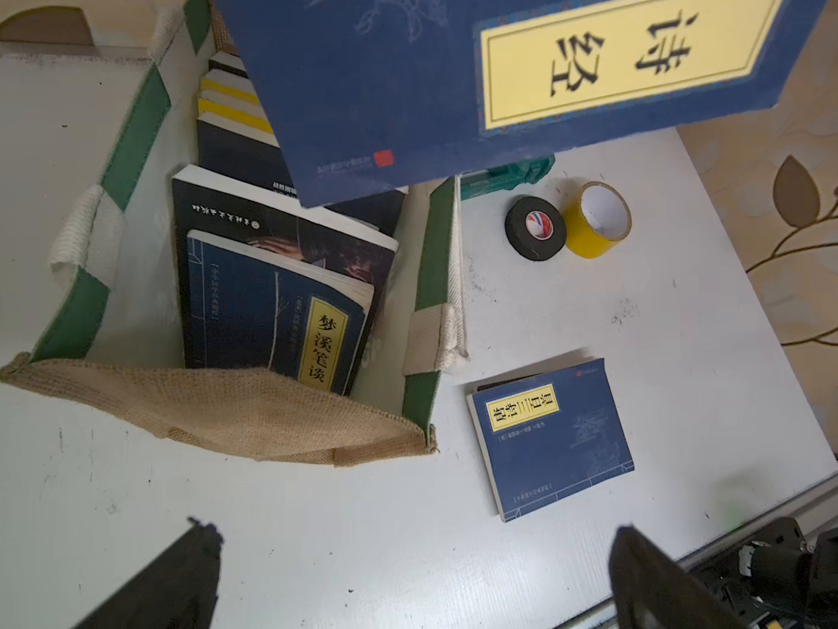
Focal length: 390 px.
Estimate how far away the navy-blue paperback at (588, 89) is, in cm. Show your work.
Actual size ≈ 18.7 cm
Edge pixels: (256, 89), (783, 89)
Apparent size = 783 − 256 = 527 px
Distance = focal length × actual size / apparent size = 390 × 18.7 / 527 = 13.8 cm
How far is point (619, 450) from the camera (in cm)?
46.4
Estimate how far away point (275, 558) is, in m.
0.361
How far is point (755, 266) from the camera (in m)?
0.701
